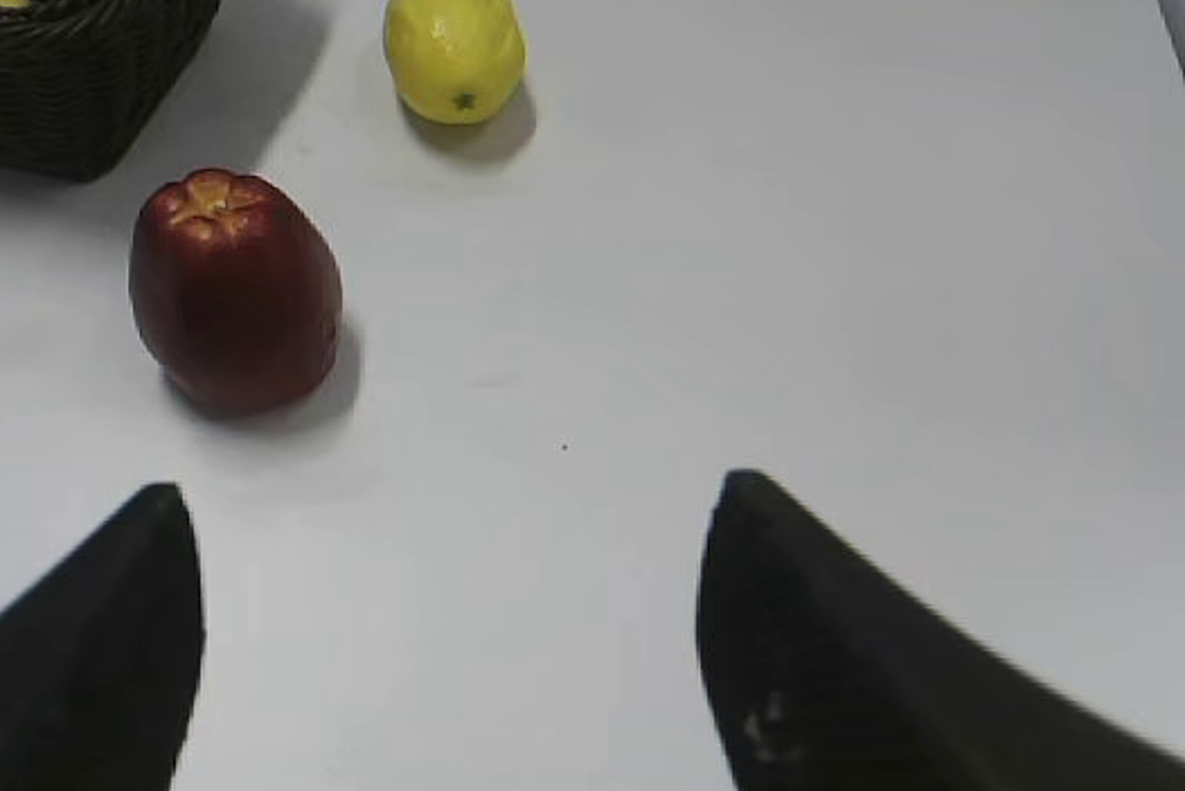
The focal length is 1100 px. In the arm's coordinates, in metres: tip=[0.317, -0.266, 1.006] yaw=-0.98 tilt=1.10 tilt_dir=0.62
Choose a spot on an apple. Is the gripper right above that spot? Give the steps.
Apple: pixel (235, 291)
Spot straight below the gripper: below the image
Gap right in the image ~ -0.079 m
Gap up in the image ~ 0.188 m
Image right, in the arm's axes = (cos(yaw), sin(yaw)) = (cos(-0.98), sin(-0.98)) = (0.557, -0.830)
Image up, in the arm's axes = (-sin(yaw), cos(yaw)) = (0.830, 0.557)
Move = gap right * image right + gap up * image up = -0.079 * (0.557, -0.830) + 0.188 * (0.830, 0.557) = (0.112, 0.170) m
Target = tip + move = (0.317, -0.266) + (0.112, 0.170) = (0.429, -0.096) m
Distance to move = sqrt(0.112**2 + 0.170**2) = 0.204 m
Lined up (within 0.02 m)? 0.204 >= 0.02, so no
